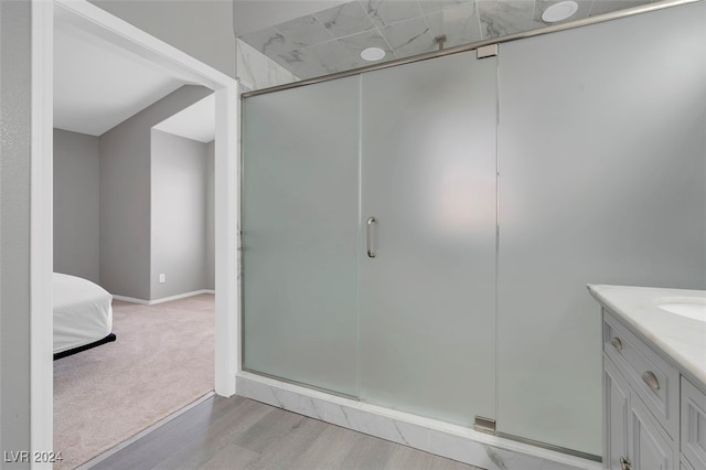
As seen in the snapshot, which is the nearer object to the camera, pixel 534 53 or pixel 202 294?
pixel 534 53

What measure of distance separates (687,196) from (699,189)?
4 cm

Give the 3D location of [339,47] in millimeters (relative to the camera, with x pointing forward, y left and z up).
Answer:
(2312, 94, 1279)

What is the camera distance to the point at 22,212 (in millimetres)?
1294

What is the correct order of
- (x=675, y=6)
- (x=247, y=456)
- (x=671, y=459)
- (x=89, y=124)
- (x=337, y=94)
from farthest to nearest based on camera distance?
1. (x=89, y=124)
2. (x=337, y=94)
3. (x=247, y=456)
4. (x=675, y=6)
5. (x=671, y=459)

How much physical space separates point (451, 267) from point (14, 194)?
1846mm

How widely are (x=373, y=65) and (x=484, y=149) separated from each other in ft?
2.52

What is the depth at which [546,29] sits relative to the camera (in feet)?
4.86

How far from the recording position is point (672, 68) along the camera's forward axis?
1.31m

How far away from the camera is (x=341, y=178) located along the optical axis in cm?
197

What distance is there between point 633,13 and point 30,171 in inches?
97.0

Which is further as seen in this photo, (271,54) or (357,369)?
(271,54)

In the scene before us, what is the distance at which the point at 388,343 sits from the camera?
1.86 m

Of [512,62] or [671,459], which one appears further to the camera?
[512,62]

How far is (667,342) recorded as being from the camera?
71cm

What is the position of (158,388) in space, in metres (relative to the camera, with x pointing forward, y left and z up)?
(2.36, 1.36, -1.07)

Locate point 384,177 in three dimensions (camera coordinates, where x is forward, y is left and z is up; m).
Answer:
(1.85, -0.17, 0.32)

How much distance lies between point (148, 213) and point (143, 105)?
151 centimetres

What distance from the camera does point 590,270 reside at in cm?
144

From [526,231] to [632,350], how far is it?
70 centimetres

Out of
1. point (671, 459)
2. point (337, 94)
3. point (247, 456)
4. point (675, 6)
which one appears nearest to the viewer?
point (671, 459)

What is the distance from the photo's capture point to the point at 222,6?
215 cm

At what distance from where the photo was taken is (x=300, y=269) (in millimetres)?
2113
